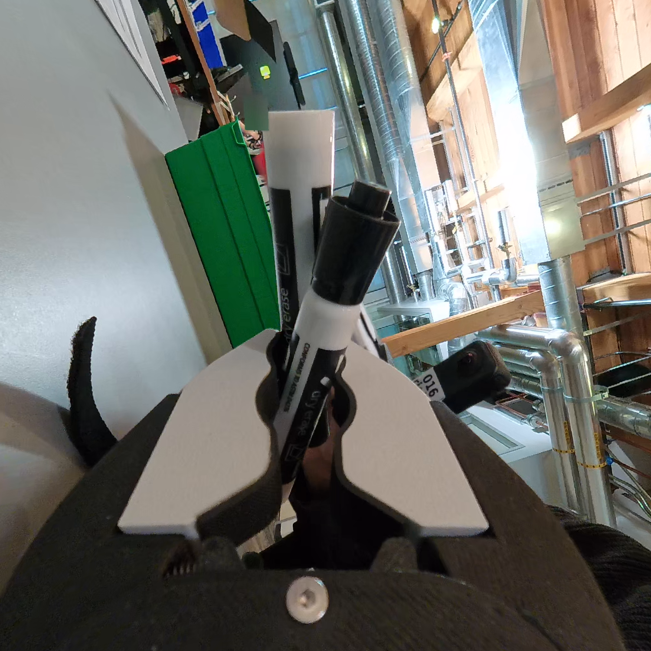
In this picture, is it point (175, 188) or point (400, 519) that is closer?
point (400, 519)

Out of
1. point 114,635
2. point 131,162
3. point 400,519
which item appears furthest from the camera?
point 131,162

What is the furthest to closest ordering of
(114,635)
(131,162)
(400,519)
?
(131,162)
(400,519)
(114,635)

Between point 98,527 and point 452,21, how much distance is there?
557.5cm

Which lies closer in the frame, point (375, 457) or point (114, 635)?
point (114, 635)

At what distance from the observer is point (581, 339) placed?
2.71 meters

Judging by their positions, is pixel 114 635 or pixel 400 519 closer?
pixel 114 635

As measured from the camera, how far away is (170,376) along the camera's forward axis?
0.24 m

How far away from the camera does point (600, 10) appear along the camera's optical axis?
9.228 ft

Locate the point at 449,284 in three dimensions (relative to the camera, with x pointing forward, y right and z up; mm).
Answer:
(4398, 1505, 447)

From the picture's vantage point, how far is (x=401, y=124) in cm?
492.5

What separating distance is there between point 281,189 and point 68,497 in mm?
85

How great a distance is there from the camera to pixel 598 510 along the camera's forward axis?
2.57 metres

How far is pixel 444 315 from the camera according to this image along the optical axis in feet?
15.06

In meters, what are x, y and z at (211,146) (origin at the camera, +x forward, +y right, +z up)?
(0.454, -0.143, 0.216)

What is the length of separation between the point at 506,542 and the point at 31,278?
18.4 centimetres

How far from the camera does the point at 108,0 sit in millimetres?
439

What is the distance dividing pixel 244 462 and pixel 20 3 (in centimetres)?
31.0

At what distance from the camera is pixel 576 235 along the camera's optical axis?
2628mm

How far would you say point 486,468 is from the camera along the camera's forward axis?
0.239ft

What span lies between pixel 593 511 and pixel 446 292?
2741 mm

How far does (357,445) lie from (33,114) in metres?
0.24

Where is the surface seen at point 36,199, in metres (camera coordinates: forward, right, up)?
(0.167, -0.136, 0.057)
